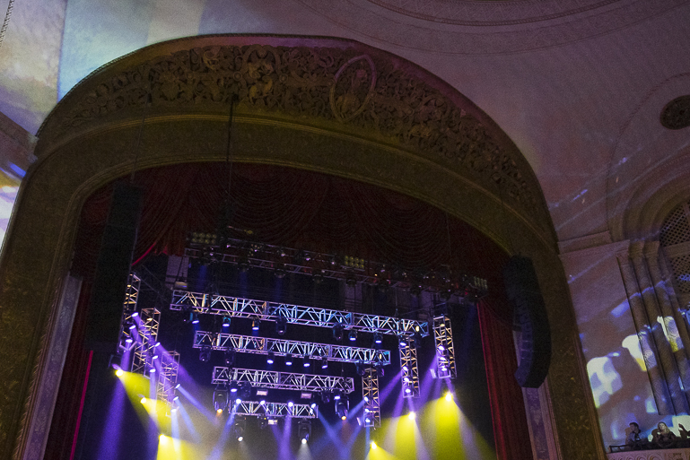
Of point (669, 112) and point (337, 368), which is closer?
point (669, 112)

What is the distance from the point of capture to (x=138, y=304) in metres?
10.5

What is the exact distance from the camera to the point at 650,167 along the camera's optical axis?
10079 millimetres

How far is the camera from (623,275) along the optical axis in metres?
9.56

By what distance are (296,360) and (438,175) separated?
7.57 metres

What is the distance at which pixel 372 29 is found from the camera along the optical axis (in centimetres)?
876

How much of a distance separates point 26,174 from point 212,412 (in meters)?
10.5

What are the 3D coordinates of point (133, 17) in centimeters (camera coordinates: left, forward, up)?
(324, 750, 319)

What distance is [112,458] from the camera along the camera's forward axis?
10413 mm

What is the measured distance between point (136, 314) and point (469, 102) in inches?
335

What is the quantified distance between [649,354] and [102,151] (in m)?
10.1

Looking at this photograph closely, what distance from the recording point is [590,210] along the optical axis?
1029 cm

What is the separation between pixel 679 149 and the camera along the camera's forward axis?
32.4ft

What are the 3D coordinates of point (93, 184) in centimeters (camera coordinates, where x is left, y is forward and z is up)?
(405, 761, 71)

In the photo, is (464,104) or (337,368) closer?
(464,104)

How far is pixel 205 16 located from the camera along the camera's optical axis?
7945 millimetres

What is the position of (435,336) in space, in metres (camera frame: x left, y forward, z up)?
(-2.45, 13.12, -2.97)

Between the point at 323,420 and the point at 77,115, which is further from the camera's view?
the point at 323,420

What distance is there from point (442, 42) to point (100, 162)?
20.4ft

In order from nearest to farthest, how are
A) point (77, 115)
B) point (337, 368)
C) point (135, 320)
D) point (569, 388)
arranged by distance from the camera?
point (77, 115)
point (569, 388)
point (135, 320)
point (337, 368)

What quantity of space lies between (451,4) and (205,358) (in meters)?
9.98

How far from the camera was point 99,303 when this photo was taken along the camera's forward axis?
17.4ft

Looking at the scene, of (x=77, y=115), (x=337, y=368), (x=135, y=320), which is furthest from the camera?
(x=337, y=368)
